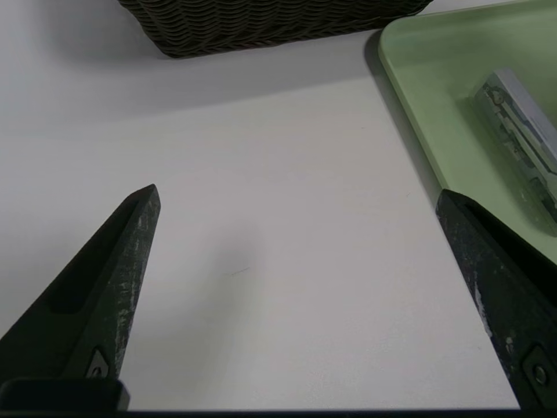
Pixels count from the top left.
Query: How far back from the lens is the surface at (x=221, y=189), in cm? Answer in JSON.
Result: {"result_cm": 25.4}
Query: Estimate depth: the surface at (x=357, y=257). Give it in cm. Answer in JSON.
Result: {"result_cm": 24.2}
Query: What is the distance between the camera and the surface at (x=333, y=133), in cm? Answer in JSON.
Result: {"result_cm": 28.0}
Query: Report the depth value at the surface at (x=495, y=119). Give it in cm. Answer in JSON.
Result: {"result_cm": 27.9}
Query: please estimate depth for the surface at (x=330, y=147)
Give it in cm. Answer in JSON.
Result: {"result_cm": 27.5}
Query: Checking: how far is the surface at (x=357, y=257) from the surface at (x=330, y=147), in cm? Answer in JSON.
Result: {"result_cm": 8.4}
Query: Quick check: how far is the surface at (x=496, y=118) from the surface at (x=456, y=399), in cm? Answer in JSON.
Result: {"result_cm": 19.5}
